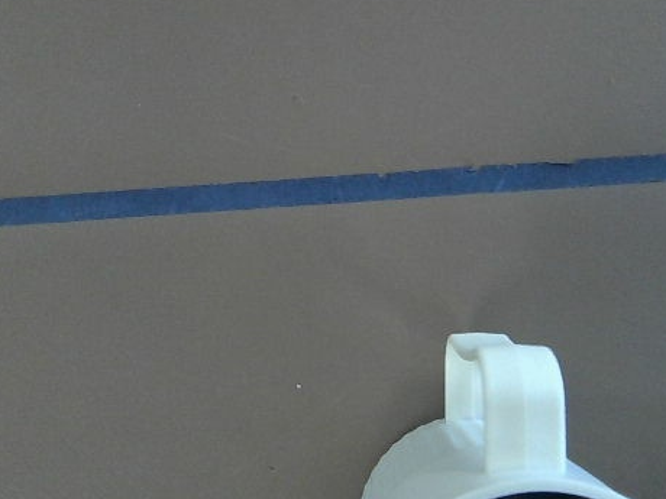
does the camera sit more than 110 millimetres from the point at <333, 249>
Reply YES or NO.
YES
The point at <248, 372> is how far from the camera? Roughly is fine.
241 millimetres
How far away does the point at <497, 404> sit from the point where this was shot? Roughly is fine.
173 millimetres
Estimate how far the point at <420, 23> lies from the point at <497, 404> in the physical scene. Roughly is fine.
143 millimetres
